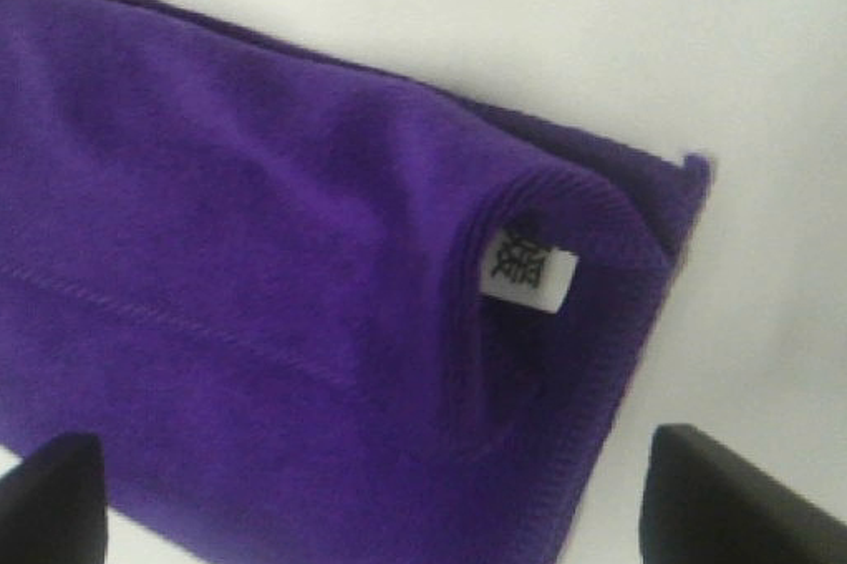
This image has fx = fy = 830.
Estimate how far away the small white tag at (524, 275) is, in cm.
17.1
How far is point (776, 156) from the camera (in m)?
0.15
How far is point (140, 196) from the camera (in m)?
0.19
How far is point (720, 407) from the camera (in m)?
0.16
